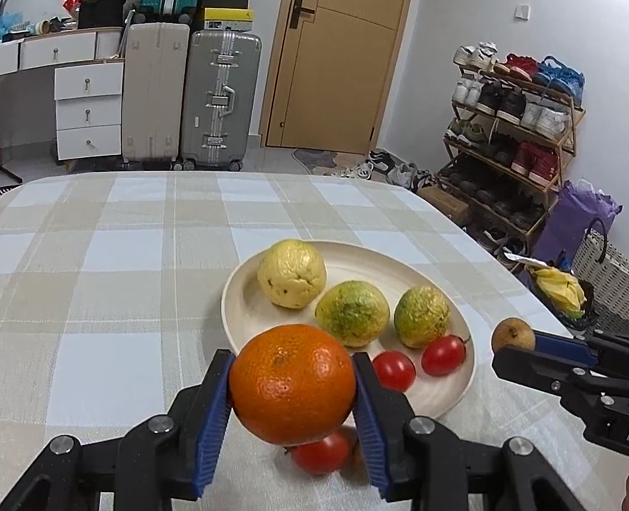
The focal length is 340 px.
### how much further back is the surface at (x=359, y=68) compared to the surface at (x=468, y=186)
~0.60 meters

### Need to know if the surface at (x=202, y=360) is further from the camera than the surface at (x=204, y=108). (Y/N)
N

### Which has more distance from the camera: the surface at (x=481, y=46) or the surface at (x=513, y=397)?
the surface at (x=481, y=46)

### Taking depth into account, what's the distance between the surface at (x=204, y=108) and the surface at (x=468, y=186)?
~1.35 meters

